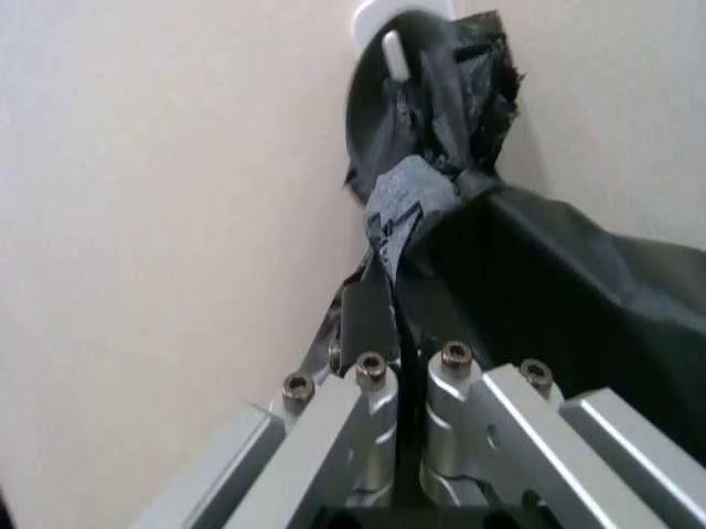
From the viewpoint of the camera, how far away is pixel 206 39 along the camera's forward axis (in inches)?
9.17

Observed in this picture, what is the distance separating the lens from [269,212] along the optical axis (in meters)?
0.24

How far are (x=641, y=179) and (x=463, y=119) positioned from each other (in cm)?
9.7

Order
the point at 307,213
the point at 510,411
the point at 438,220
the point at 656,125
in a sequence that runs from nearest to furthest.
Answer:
the point at 510,411, the point at 438,220, the point at 656,125, the point at 307,213

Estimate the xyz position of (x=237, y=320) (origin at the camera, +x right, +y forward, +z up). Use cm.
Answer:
(-8.2, 26.5, -2.9)

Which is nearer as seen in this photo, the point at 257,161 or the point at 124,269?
the point at 257,161

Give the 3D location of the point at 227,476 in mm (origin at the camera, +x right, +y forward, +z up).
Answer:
(-22, 65, -29)

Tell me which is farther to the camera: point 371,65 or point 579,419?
point 371,65

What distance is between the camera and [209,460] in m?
0.07

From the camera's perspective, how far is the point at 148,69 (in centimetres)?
25.5

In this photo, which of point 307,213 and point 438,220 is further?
point 307,213

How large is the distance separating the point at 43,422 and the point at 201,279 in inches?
11.56

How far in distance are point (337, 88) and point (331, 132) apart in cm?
1.9

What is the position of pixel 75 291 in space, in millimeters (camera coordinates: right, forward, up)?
(-257, 335, -17)

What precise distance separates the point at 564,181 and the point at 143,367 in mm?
334

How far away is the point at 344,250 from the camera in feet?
0.73

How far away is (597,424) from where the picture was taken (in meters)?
0.07

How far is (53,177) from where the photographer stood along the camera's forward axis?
0.32 metres

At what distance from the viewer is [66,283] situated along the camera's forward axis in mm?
338

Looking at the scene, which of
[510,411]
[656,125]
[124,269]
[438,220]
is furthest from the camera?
[124,269]

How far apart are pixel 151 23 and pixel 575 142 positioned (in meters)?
0.27

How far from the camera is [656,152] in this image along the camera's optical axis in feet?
0.52

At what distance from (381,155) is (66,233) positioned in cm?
32.6
